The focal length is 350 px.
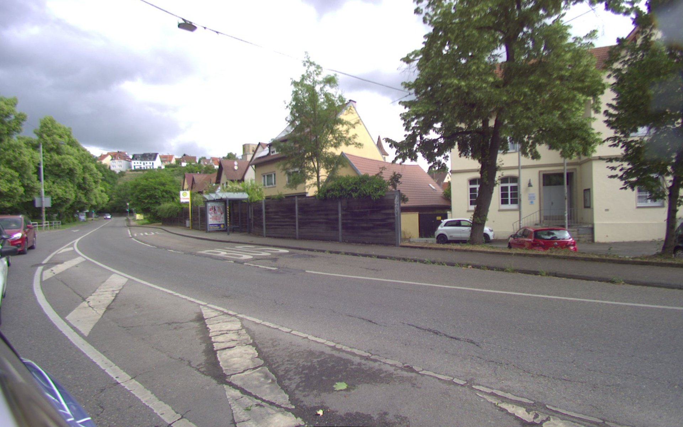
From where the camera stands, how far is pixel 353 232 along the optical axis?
14868mm

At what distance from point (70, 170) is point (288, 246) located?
50.8m

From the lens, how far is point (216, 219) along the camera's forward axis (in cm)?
2643

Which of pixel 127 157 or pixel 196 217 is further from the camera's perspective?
pixel 127 157

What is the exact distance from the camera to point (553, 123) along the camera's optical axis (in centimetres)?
1357

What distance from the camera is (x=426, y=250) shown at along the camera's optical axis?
39.3 feet

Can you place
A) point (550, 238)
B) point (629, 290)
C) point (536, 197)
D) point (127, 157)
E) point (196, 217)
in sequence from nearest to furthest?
point (629, 290) < point (550, 238) < point (536, 197) < point (196, 217) < point (127, 157)

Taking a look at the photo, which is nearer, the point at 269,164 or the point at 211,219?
the point at 211,219

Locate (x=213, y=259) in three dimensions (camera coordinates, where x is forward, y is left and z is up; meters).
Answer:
(12.94, 4.46, -1.68)

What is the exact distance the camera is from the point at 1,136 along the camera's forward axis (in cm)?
3560

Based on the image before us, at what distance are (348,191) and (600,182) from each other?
48.9 ft

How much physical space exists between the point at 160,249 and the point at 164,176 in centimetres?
3778

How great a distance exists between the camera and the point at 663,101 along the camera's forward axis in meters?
7.93

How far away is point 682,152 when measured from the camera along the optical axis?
8886 millimetres

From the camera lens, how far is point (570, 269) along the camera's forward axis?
7.90 m

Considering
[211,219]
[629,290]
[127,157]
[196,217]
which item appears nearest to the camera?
[629,290]

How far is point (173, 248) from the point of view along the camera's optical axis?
17.7m

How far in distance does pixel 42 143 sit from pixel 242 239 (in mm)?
47316

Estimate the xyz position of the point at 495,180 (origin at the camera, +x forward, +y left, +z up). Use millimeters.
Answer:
(13156, -5916, 1146)

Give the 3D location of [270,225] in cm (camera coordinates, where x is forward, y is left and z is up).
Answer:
(1933, 357, -71)

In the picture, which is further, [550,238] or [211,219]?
[211,219]

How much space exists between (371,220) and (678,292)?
30.4ft

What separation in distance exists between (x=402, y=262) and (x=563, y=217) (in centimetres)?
1801
